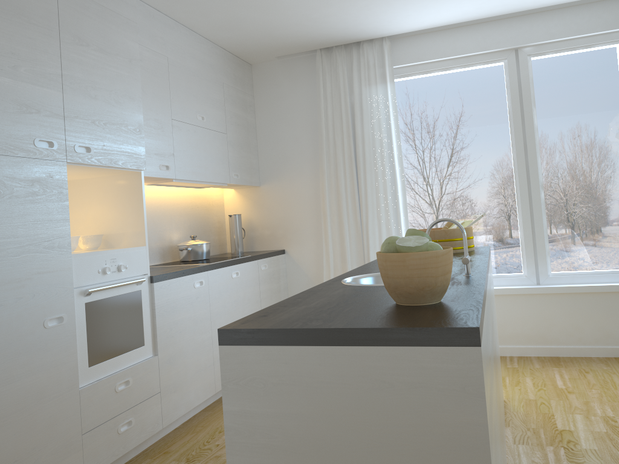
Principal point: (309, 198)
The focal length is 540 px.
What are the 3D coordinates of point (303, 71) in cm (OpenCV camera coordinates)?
(-6, -116, 488)

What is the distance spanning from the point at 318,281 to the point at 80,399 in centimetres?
262

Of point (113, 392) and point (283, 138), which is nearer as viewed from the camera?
point (113, 392)

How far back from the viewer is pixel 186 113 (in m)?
3.88

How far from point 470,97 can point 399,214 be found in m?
1.15

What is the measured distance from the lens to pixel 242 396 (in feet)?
4.12

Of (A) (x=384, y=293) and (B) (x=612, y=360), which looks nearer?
(A) (x=384, y=293)

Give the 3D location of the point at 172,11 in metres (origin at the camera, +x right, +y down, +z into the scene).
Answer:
(-0.94, -1.29, 3.68)

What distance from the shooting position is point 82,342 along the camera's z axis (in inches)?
98.4

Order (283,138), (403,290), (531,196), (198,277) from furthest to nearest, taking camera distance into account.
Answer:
(283,138) → (531,196) → (198,277) → (403,290)

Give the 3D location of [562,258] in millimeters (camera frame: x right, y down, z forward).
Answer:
(2002, 475, 4234)

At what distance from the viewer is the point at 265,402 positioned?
4.06 ft

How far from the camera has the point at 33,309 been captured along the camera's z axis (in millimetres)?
2233

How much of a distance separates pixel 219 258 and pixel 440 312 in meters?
3.12

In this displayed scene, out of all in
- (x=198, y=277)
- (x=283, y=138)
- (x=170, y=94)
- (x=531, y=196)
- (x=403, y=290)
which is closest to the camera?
(x=403, y=290)

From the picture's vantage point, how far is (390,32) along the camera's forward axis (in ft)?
14.6

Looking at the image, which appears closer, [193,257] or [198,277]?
[198,277]

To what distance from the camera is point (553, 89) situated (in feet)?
14.0

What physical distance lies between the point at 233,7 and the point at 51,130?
69.3 inches

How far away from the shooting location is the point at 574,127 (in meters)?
4.22

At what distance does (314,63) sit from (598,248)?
9.21ft

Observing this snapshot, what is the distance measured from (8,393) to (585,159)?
4087 millimetres

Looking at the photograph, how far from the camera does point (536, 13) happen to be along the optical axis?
13.9ft
